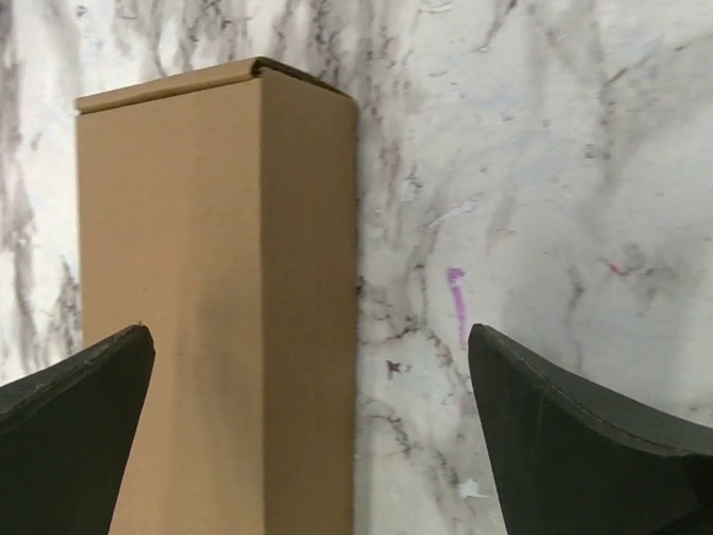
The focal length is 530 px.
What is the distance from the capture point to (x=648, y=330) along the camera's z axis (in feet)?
0.482

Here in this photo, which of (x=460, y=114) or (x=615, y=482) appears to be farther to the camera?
(x=460, y=114)

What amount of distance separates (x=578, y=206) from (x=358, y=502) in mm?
130

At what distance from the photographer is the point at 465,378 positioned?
174 mm

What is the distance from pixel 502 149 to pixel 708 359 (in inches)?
3.14

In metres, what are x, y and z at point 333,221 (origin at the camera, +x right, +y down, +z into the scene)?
(-0.008, -0.015, 0.178)

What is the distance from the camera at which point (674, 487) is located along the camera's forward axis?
0.205 ft

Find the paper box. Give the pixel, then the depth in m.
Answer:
[214,277], 0.158 m

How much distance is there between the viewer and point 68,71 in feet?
0.914

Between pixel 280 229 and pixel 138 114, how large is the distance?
0.212ft

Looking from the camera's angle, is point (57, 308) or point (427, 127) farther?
point (57, 308)

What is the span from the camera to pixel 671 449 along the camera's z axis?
0.067 meters

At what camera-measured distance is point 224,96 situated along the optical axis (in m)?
0.152

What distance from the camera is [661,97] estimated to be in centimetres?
14.2

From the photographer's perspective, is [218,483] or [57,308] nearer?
[218,483]

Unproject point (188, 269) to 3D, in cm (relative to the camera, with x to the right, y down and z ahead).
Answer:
(-5.2, 0.1, 16.4)

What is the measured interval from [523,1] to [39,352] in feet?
1.018

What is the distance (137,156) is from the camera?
0.173m
